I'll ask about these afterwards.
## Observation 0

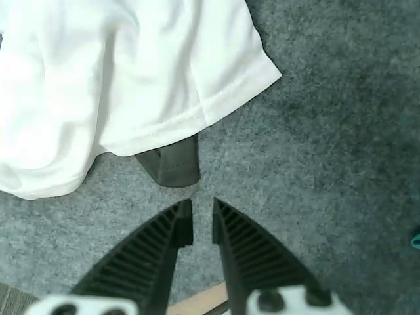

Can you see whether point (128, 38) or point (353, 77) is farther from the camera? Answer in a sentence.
Point (353, 77) is farther.
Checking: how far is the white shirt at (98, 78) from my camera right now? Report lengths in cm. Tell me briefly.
Roughly 18.5 cm.
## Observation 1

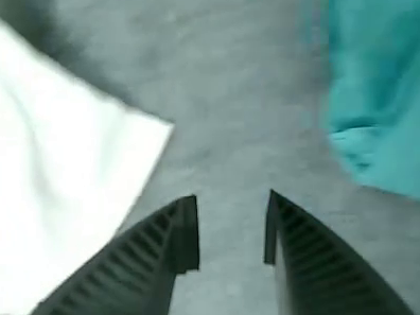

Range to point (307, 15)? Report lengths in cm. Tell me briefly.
Roughly 25.6 cm from the viewpoint.
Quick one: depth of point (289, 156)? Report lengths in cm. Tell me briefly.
Roughly 26.3 cm from the viewpoint.
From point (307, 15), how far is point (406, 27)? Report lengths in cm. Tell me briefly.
~5.3 cm
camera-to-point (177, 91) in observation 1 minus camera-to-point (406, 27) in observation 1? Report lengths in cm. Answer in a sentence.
Point (177, 91) in observation 1 is 4.1 cm farther back.
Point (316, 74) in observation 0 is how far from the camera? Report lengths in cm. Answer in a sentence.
It's 21.7 cm away.
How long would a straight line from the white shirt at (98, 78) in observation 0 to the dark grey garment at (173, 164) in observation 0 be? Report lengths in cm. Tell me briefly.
About 7.9 cm.
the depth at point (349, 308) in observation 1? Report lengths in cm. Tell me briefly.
Roughly 8.9 cm from the viewpoint.
